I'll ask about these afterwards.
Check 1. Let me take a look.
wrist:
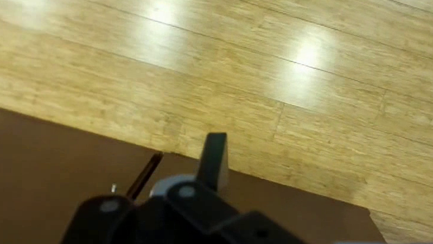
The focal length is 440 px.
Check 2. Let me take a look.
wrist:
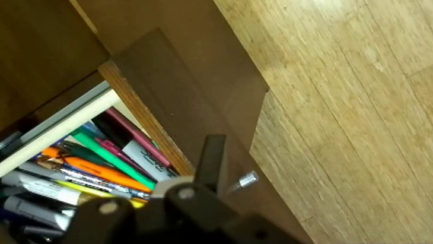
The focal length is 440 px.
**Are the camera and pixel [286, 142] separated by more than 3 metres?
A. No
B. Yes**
A

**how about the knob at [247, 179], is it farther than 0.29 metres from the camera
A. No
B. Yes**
B

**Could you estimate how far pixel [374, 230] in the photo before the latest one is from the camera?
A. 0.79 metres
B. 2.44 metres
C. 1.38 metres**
C

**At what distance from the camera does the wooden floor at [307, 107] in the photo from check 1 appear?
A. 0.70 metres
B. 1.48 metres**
B

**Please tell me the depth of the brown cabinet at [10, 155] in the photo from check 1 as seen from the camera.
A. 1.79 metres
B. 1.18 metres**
B

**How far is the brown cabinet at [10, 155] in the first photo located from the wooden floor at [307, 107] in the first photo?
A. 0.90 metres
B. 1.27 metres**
A

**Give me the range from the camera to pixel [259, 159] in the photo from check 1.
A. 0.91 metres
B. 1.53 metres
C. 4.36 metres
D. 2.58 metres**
B

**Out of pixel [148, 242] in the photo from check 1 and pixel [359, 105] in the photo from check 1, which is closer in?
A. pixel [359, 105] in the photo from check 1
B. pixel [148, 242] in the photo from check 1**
B

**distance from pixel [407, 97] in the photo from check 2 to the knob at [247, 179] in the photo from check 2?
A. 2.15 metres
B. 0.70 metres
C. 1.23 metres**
C

